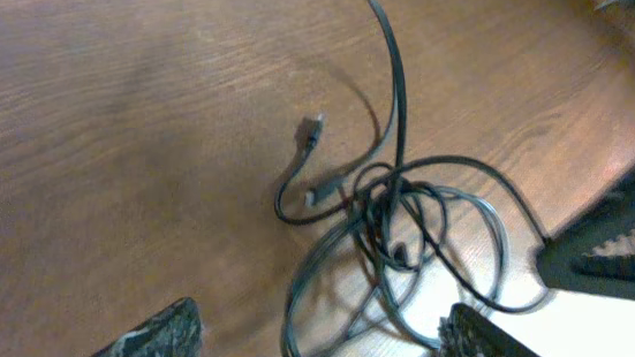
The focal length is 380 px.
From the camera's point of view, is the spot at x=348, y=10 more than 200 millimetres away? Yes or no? Yes
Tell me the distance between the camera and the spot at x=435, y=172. 302 millimetres
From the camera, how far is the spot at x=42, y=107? 204 millimetres
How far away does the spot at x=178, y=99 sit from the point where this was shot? 238 millimetres
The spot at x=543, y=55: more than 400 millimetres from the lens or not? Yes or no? Yes
